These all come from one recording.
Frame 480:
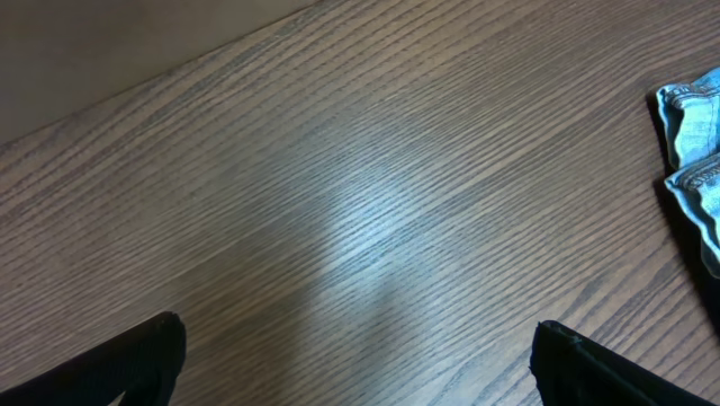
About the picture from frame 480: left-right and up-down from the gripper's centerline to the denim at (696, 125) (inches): 9.1 to the right and 0.4 up
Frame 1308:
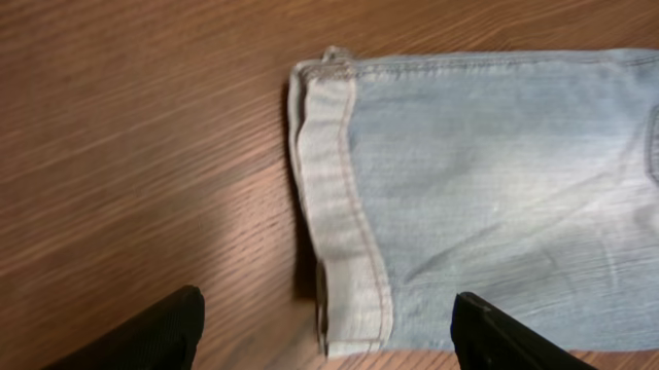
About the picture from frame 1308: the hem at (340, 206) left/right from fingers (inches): 0.3 to the right
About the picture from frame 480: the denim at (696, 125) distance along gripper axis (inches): 6.9
